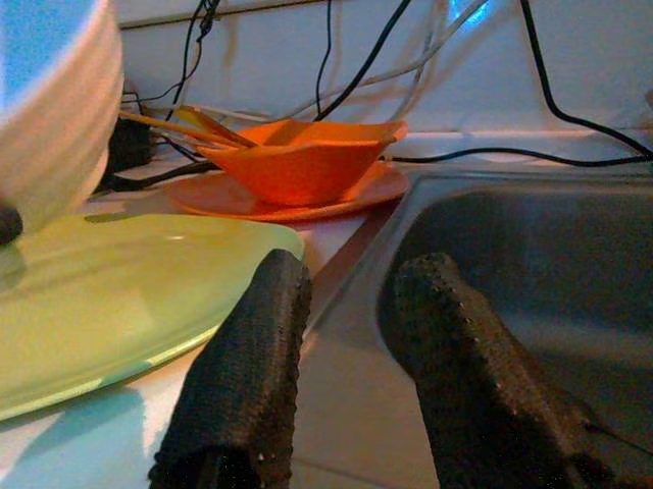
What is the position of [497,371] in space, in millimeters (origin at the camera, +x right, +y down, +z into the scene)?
(27, 21, 63)

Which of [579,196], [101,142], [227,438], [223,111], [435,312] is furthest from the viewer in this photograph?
[223,111]

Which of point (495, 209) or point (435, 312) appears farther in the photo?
point (495, 209)

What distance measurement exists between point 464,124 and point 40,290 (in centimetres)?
45.5

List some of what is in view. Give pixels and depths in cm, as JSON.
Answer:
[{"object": "orange bowl", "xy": [295, 158], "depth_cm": 30.8}, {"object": "orange plate", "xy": [235, 204], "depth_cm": 36.9}]

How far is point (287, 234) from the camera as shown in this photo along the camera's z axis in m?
0.261

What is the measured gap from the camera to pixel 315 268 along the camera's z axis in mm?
241

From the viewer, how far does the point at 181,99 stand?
63.0 cm

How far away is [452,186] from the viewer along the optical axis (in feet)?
1.357

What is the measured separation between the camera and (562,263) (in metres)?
0.406

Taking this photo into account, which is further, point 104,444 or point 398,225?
point 398,225

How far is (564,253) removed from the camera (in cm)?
40.3

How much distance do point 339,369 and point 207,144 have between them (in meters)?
0.265

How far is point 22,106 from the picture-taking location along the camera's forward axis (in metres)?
0.121

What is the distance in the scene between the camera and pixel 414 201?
1.215 feet

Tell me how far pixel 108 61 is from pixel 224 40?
1.551 feet

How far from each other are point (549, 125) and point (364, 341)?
1.338 ft

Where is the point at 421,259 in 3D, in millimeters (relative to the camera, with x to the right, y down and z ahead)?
(23, 5, 96)
